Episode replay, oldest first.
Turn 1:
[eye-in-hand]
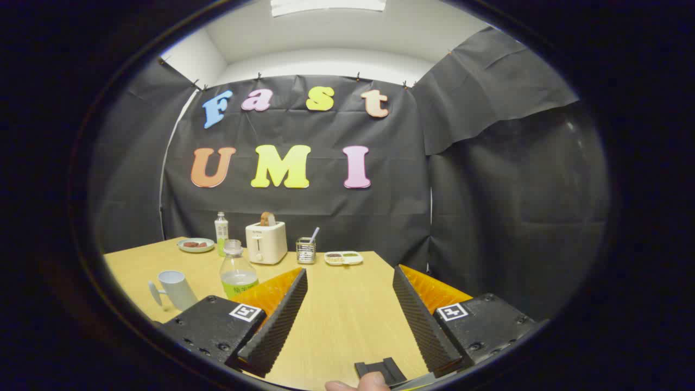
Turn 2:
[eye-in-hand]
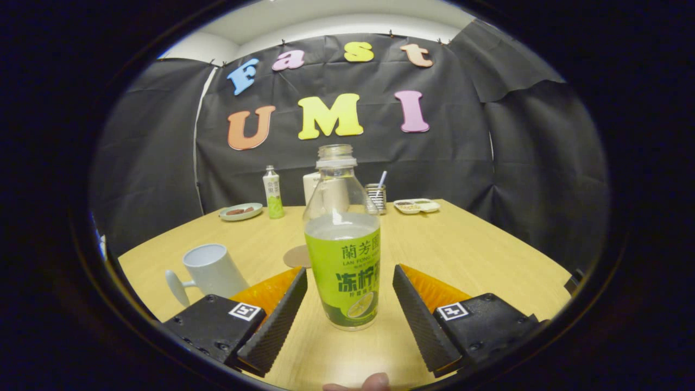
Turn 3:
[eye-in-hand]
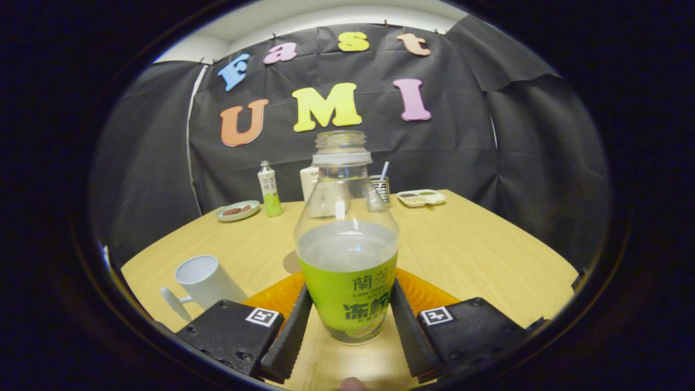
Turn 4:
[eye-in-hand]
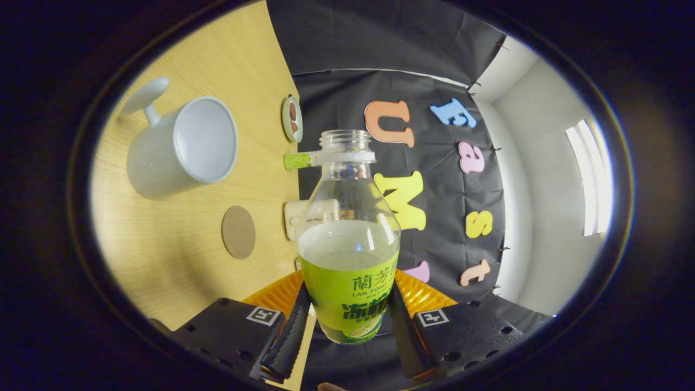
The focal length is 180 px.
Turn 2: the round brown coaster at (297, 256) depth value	32.7 cm
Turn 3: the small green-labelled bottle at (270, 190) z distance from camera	55.7 cm
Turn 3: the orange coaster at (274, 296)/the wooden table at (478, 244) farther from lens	The wooden table
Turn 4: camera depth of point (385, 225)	9.1 cm
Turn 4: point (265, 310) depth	6.4 cm
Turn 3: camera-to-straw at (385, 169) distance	62.6 cm
